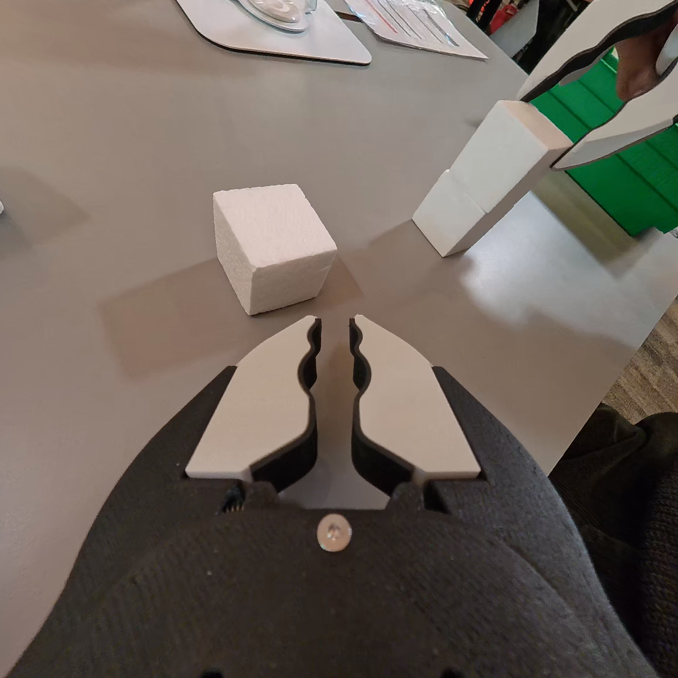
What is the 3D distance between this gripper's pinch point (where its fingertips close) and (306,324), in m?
0.03

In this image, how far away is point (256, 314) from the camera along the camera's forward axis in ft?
0.58

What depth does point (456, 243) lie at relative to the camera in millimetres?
242

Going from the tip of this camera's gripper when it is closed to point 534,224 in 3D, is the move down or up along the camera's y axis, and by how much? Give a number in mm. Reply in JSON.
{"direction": "up", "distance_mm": 128}

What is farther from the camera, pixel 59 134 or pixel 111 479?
pixel 59 134

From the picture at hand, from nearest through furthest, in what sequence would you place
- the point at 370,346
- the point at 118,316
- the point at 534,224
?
the point at 370,346
the point at 118,316
the point at 534,224

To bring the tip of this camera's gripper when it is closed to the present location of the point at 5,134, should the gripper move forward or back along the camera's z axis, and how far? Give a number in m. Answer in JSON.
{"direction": "forward", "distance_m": 0.027}

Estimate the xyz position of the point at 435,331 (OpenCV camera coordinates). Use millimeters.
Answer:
(74, -6, 217)

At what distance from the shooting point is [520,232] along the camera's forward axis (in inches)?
12.63

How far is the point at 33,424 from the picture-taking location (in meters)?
0.12

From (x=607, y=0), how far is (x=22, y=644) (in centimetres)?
41.0

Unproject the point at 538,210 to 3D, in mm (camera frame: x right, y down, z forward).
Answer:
(252, -162, 359)

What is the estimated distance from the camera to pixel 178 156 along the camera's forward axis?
20.8 centimetres

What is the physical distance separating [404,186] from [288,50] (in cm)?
21.1

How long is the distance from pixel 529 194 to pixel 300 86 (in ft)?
1.01

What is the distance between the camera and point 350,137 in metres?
0.29

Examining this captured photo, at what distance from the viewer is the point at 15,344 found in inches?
5.12

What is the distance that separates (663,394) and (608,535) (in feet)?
6.62

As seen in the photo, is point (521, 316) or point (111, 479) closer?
point (111, 479)

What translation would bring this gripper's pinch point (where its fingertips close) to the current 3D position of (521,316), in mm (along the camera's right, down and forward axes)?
(167, -11, 114)

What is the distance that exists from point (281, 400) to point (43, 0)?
0.40 m

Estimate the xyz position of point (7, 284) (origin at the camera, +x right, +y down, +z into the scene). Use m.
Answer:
(-0.162, -0.027, 0.139)

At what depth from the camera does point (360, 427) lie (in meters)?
0.07

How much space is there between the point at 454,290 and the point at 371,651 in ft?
0.79

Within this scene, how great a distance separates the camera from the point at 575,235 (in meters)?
0.36

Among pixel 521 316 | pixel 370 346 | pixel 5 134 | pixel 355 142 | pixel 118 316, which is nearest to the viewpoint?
pixel 370 346

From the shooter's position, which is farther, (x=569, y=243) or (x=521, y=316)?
(x=569, y=243)
